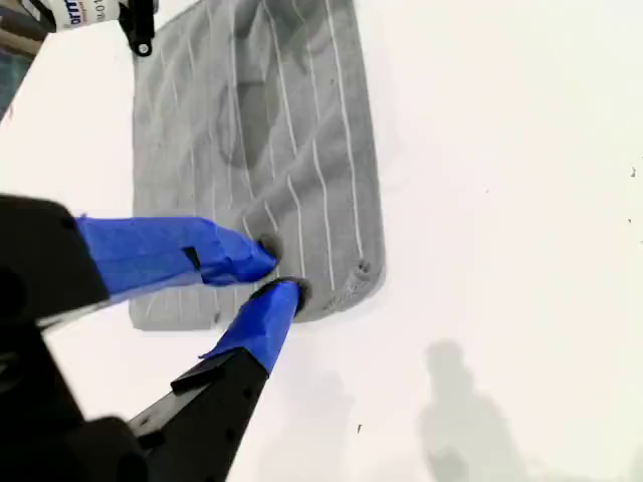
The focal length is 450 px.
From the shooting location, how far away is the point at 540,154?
0.222m

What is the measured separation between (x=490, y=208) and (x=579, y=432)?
0.353ft

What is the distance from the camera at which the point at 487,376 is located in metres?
0.213

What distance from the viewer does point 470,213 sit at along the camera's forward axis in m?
0.238

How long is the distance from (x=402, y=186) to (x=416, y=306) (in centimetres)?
7.0

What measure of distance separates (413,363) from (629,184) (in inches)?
5.04

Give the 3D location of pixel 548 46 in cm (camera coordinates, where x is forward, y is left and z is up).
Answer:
(22.5, -11.0, 9.6)

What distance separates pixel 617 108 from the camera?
0.666 ft

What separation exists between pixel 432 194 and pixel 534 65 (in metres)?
0.080

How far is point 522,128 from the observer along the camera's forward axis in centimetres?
22.8

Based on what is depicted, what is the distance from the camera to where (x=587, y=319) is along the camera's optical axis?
0.194m

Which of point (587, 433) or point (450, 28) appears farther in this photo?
point (450, 28)

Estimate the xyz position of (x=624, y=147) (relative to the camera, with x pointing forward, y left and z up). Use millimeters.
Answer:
(200, -131, 41)

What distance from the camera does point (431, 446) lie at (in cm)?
21.7

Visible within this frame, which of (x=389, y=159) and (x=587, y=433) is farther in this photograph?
(x=389, y=159)

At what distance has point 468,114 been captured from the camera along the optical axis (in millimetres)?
248
